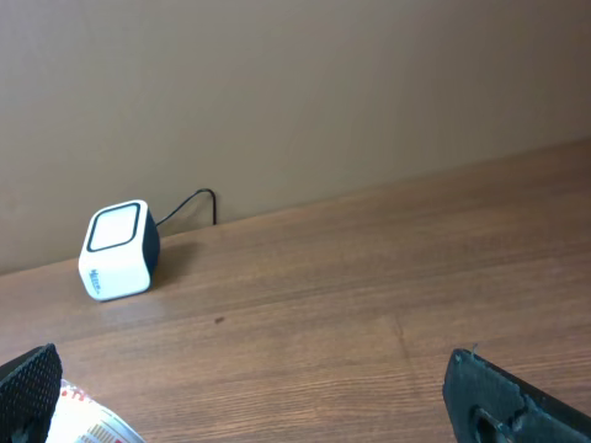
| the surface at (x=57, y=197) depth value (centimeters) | 61.2 |
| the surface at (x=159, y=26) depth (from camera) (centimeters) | 51.7 |
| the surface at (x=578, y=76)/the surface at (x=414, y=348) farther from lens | surface at (x=578, y=76) |
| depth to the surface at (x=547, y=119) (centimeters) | 61.0 |
